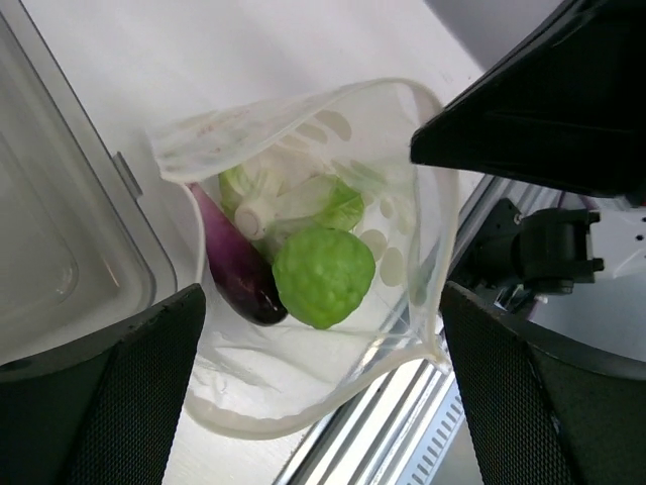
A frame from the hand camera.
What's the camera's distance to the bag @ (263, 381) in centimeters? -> That's 38.4 cm.
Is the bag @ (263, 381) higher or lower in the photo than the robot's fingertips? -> The bag @ (263, 381) is lower in the photo.
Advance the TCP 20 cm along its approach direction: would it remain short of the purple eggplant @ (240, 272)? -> No
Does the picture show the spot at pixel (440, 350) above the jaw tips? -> No.
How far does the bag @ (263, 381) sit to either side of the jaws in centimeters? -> 5.7 cm left to line up with the bag @ (263, 381).
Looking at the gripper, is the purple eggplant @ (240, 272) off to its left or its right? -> Left, I think.
